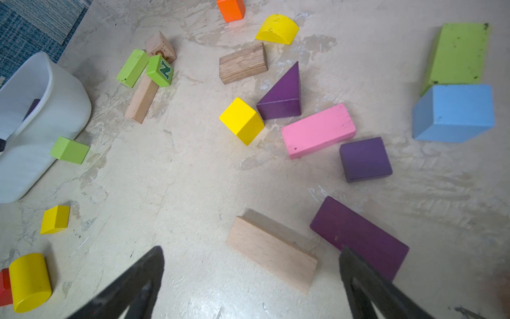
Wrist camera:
In this photo, the way the lime-green block seen at <459, 48> must go, left or right, to reach the plain wooden bar seen at <277, 255> is left.
best vertical move in the frame to get closer to the pink bar seen at <324, 129>: up
For the purple cube seen at <365, 162> to get to the plain wooden bar seen at <277, 255>, it must be dragged across the image to the left.
The sideways direction that takes the gripper away from the pink bar seen at <324, 129> is left.
best vertical move in the frame to get closer to the lime-green block seen at <459, 48>: up
the on-screen vertical direction for getting the plain wooden bar seen at <277, 255> to the lime-green block seen at <459, 48> is up
